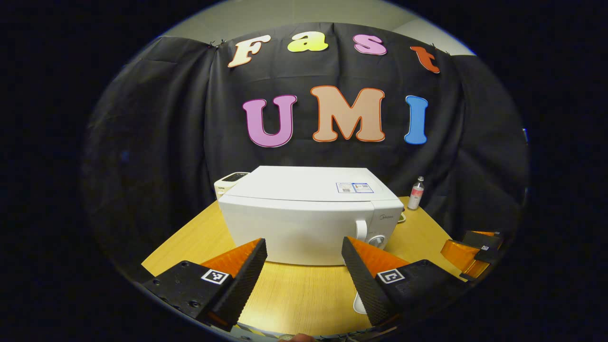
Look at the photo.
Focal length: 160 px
distance camera the microwave seen at (308, 213)
Report lengths in cm. Number only.
26.8
Does the cream appliance seen at (230, 183) lie beyond 100 centimetres of the camera? (yes/no)
No.
How far are the cream appliance seen at (230, 183) and the microwave seen at (308, 213) from each other? Report lengths in cm. Number only.
46.1
Say the depth of pixel (342, 165). Report lengths in cm. Number only.
71.9
From where the camera stands, is pixel (187, 215) or pixel (330, 70) closer?
pixel (330, 70)
